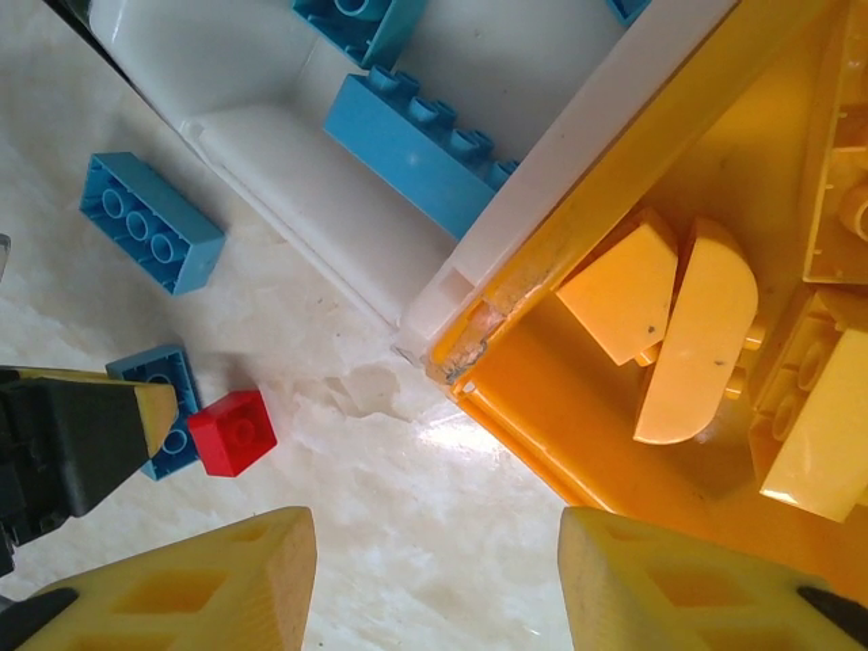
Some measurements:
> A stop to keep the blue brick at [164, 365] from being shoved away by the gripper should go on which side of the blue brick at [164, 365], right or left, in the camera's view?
Left.
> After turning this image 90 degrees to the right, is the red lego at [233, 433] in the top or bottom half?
Top.
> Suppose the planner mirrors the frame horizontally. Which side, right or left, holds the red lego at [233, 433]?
Right.
